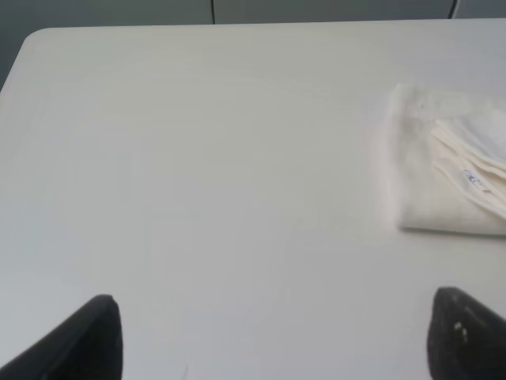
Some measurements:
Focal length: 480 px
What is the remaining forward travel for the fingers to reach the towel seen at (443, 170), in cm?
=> 34.4 centimeters.
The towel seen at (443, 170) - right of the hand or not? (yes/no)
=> Yes.
